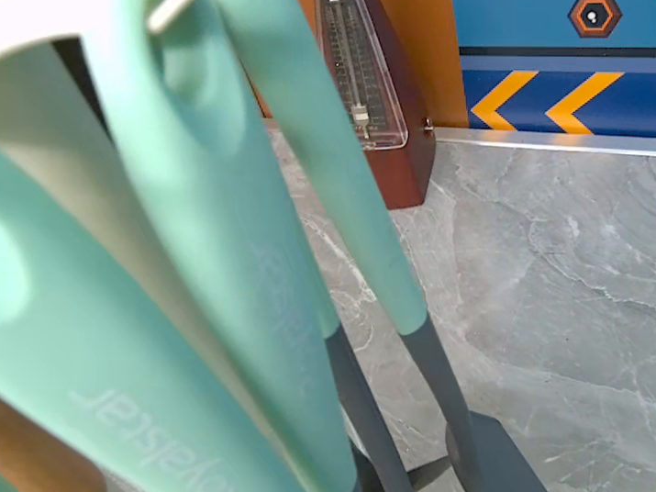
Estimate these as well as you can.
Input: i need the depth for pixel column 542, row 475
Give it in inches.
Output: 16.2 inches
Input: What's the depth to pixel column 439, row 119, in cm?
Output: 71.0 centimetres
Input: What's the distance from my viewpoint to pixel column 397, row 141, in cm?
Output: 58.0 centimetres
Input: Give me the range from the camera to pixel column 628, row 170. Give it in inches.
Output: 22.3 inches
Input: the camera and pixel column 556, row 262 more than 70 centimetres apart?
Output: No
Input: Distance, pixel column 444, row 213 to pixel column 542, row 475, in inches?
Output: 10.4 inches
